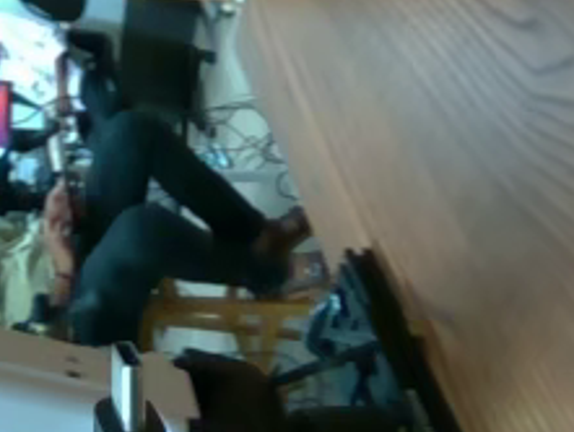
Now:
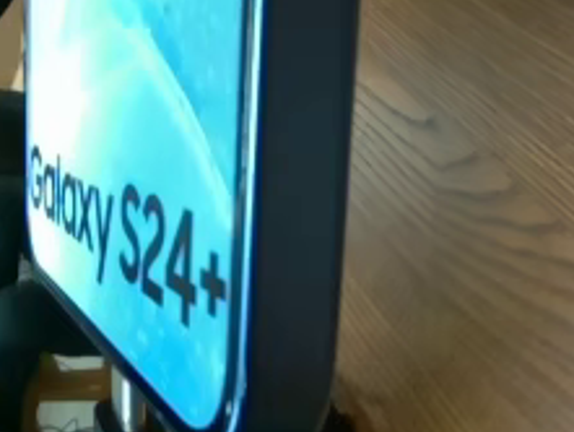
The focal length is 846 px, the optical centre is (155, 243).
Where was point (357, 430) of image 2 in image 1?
[425, 351]
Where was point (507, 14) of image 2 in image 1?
out of view
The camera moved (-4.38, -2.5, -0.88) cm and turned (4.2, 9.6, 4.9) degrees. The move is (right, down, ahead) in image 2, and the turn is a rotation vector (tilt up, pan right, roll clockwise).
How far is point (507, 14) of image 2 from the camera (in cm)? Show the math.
Match in image 1: out of view, so can't triangulate
Depth ≈ 40.3 cm
